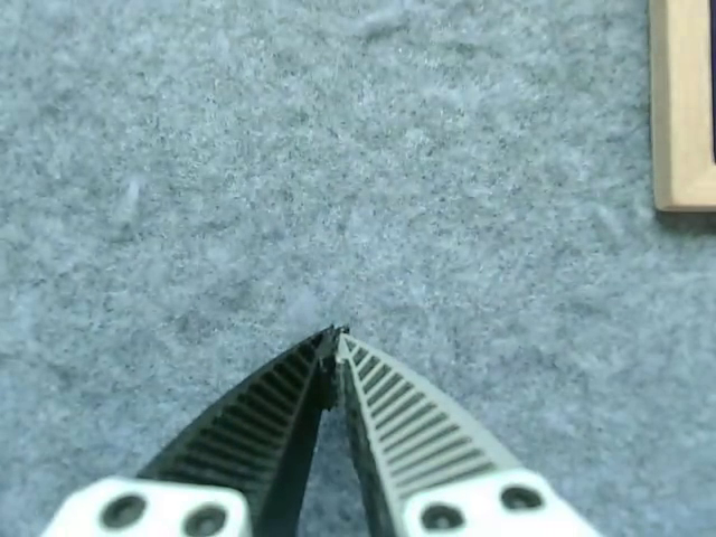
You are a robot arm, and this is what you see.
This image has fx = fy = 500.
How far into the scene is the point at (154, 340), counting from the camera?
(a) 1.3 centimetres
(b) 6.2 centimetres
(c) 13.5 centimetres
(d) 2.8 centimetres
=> (c) 13.5 centimetres
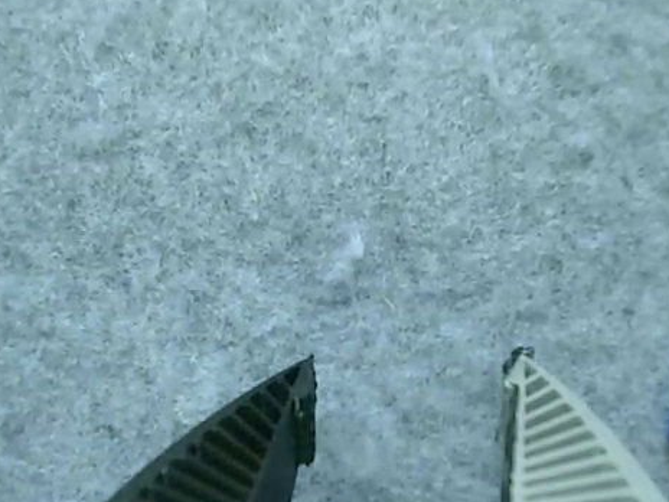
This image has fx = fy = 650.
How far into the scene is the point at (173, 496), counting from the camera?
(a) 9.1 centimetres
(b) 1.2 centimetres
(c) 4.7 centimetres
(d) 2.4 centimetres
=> (a) 9.1 centimetres
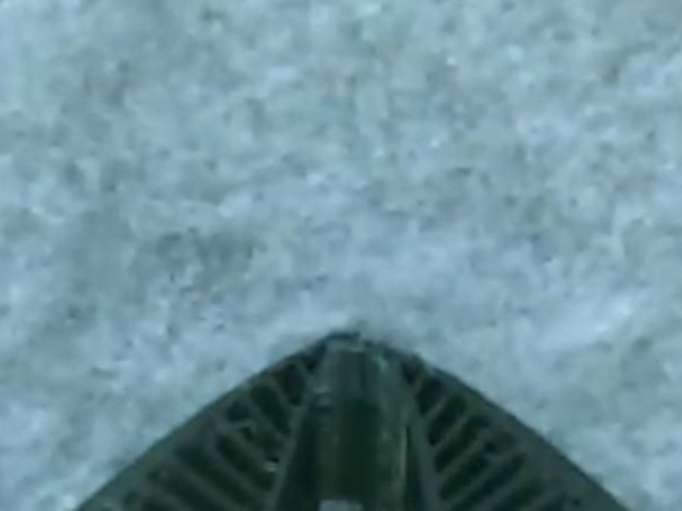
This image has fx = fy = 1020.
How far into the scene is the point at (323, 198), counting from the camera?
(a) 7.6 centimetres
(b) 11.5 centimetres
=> (b) 11.5 centimetres
